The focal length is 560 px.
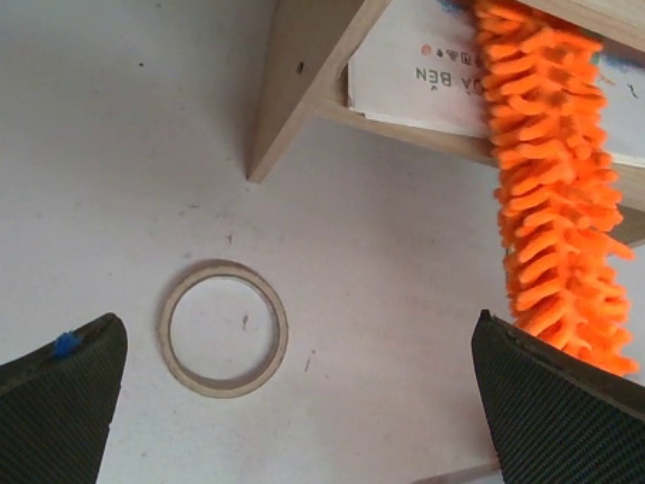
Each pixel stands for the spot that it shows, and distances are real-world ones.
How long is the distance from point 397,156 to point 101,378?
15.60 inches

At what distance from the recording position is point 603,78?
40.2cm

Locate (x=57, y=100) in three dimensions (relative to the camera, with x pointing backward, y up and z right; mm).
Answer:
(-396, 102, -191)

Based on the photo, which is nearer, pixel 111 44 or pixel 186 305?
pixel 186 305

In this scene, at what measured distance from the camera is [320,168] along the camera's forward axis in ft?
1.509

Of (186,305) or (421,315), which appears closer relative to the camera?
(186,305)

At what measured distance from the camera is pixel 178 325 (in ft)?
1.253

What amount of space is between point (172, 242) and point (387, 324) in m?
0.177

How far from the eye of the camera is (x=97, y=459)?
0.411 ft

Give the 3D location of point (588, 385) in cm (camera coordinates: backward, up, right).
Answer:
(-9.4, -2.4, 4.5)

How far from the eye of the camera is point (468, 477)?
0.427m

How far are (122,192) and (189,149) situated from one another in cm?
6.1

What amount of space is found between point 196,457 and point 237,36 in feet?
1.088

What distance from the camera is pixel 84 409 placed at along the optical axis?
0.390ft

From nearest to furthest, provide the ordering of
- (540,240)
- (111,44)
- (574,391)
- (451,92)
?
(574,391), (540,240), (451,92), (111,44)

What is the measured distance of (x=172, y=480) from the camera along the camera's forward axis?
0.353m

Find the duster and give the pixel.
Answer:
(553,189)

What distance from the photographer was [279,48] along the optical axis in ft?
1.375
